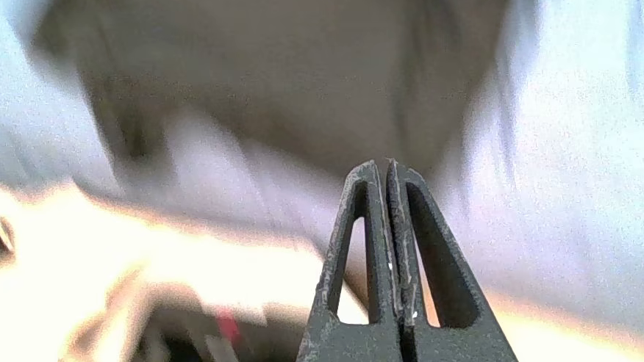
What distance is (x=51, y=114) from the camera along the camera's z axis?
39.2 centimetres

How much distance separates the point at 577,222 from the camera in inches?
11.12

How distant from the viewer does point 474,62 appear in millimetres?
303

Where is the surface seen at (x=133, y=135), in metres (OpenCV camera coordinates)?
(-0.144, -0.035, 0.366)

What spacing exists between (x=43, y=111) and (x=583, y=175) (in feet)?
1.335

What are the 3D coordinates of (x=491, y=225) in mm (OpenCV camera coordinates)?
(107, 28, 296)

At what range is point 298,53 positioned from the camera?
0.330 meters

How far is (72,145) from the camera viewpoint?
1.263 ft

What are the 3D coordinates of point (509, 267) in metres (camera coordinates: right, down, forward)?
(0.117, 0.054, 0.291)

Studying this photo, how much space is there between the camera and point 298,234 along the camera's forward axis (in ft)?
1.092

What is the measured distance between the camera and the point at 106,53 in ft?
1.233

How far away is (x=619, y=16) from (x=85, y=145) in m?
0.390

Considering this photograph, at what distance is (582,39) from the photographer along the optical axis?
0.948ft

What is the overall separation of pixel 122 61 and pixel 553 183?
0.323 meters

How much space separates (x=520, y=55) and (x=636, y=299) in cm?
16.4

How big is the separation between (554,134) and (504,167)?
3.6 cm

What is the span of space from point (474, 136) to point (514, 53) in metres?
0.060

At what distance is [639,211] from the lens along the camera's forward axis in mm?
274
